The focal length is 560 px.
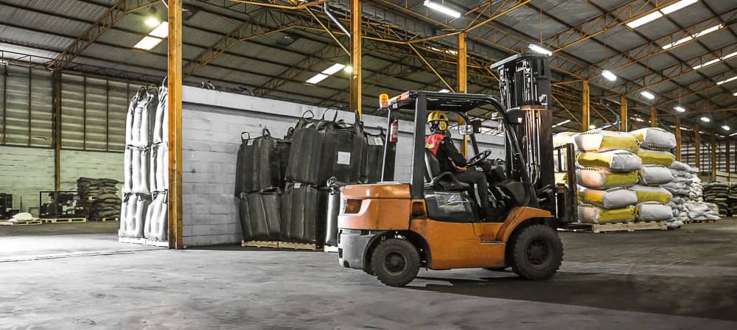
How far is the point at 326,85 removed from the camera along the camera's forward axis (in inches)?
1025

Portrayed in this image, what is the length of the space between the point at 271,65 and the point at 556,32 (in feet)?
37.7

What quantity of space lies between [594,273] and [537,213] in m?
1.18

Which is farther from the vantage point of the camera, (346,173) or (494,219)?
(346,173)

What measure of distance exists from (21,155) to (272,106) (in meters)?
14.9

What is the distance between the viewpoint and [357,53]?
1297 cm

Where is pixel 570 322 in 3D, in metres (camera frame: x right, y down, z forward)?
(1.38, 1.08, 3.80)

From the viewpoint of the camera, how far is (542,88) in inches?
249

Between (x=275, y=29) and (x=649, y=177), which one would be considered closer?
(x=649, y=177)

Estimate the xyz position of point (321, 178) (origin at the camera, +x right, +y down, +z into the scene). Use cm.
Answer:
(-76, 22, 905)

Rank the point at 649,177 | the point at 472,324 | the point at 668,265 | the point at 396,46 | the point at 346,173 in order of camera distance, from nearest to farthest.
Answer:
the point at 472,324 → the point at 668,265 → the point at 346,173 → the point at 649,177 → the point at 396,46

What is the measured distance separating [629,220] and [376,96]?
55.3 ft

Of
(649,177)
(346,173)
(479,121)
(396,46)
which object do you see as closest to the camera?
(479,121)

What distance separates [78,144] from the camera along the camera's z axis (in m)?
22.2

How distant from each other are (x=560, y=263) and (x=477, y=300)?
1.52 m

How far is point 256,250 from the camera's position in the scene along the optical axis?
9.04 m

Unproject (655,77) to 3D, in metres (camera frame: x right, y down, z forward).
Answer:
(13.69, -4.17, 26.50)

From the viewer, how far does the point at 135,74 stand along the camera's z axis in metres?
23.2

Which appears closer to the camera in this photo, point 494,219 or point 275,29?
point 494,219

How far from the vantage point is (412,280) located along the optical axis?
215 inches

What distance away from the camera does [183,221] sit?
31.0ft

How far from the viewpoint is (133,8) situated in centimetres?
1792

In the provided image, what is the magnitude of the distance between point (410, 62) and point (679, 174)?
1295 centimetres
